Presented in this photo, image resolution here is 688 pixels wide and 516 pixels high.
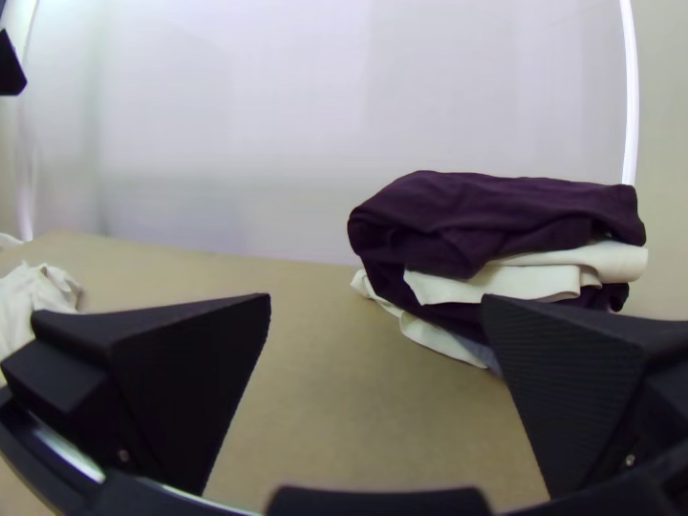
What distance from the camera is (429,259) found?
310mm

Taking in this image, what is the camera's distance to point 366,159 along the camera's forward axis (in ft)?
1.974

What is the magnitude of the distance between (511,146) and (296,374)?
1.800 feet

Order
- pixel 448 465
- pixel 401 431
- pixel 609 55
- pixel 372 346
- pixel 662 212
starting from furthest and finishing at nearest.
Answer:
pixel 662 212 > pixel 609 55 > pixel 372 346 > pixel 401 431 > pixel 448 465

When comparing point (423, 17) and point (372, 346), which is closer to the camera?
point (372, 346)

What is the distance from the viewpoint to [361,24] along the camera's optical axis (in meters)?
0.513

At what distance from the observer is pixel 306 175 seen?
2.064 ft

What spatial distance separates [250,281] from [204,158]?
33.3 cm

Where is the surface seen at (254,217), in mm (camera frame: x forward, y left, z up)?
(672, 189, 82)

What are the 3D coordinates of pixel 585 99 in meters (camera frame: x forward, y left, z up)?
(0.481, -0.493, 0.316)

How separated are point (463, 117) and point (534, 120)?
14.9cm

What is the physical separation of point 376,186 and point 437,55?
0.932ft

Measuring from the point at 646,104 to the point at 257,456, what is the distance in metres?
0.909

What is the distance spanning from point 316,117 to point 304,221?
208 mm

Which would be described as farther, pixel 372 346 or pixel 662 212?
pixel 662 212

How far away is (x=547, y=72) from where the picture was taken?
0.480 metres

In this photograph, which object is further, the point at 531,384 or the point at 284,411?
the point at 284,411

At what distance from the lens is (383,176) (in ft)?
1.994

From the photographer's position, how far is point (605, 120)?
0.485 m

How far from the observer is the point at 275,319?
39.3 cm

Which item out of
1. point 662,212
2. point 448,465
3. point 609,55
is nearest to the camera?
point 448,465

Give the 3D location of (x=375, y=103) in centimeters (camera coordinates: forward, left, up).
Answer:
(56.4, -5.4, 28.8)

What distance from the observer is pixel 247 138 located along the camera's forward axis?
623mm
